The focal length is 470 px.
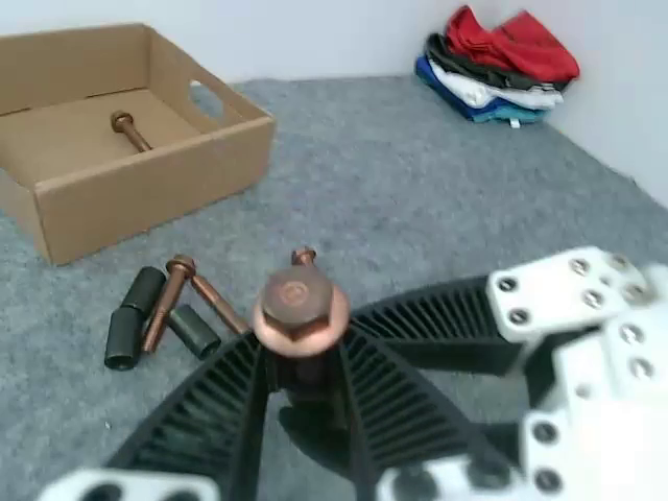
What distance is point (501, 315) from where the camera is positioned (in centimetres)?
12.8

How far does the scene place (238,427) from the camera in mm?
86

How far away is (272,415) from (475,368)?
0.570 ft

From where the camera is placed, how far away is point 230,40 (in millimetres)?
528

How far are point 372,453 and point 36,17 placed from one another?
0.49 metres

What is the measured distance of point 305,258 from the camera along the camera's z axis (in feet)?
1.20

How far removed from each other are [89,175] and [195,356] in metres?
0.13

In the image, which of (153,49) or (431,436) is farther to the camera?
(153,49)

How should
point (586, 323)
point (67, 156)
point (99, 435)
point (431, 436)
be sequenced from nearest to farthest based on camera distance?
point (431, 436) < point (586, 323) < point (99, 435) < point (67, 156)

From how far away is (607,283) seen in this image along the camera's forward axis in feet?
0.42

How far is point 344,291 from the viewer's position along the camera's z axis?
0.36m

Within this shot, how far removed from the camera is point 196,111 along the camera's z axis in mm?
451

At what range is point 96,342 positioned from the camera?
28.6 cm

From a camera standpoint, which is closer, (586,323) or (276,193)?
(586,323)

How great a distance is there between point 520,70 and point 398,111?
0.19m

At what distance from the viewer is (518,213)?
0.51m

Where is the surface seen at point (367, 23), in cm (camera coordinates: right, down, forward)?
(4.5, -29.5, 61.4)

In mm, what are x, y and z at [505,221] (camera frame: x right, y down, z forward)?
(180, -30, 493)

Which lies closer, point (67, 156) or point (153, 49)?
point (67, 156)

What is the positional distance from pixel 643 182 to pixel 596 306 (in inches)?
24.42

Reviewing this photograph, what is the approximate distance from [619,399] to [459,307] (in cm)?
4.4

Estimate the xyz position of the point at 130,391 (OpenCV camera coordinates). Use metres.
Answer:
(-0.115, 0.081, 0.270)

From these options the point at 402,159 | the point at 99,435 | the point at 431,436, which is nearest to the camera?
the point at 431,436
